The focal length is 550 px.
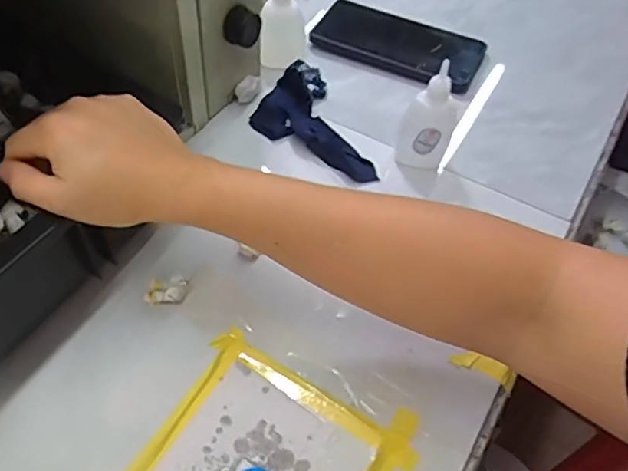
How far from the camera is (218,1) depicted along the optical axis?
43.4cm

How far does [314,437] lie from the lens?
1.123 feet

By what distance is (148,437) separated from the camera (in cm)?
33.6

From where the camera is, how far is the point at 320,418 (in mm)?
350

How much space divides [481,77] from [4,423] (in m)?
0.523

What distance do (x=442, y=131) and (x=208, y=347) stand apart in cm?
25.4

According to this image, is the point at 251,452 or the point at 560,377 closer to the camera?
the point at 560,377

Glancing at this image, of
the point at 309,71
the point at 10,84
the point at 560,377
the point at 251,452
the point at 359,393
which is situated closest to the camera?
the point at 560,377

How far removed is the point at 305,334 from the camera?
0.385 m

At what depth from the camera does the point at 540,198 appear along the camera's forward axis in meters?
0.476

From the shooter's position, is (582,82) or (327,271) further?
(582,82)

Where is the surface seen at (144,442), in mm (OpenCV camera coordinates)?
(-108, 131, 334)

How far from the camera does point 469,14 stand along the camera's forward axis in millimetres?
635

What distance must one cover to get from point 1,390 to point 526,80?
1.766 ft

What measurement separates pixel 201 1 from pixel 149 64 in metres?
0.066

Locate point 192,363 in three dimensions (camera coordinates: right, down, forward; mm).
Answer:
(-84, 88, 367)

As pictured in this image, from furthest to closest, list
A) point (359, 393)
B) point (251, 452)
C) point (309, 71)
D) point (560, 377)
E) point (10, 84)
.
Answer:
point (309, 71) > point (10, 84) > point (359, 393) > point (251, 452) > point (560, 377)

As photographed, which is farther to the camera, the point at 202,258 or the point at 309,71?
the point at 309,71

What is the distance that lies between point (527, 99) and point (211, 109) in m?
0.299

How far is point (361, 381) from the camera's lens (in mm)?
371

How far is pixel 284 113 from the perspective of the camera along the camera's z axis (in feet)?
1.624

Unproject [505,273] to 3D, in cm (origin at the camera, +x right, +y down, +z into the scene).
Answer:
(9.8, 2.0, 29.8)

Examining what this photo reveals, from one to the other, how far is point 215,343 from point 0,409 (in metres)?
0.154
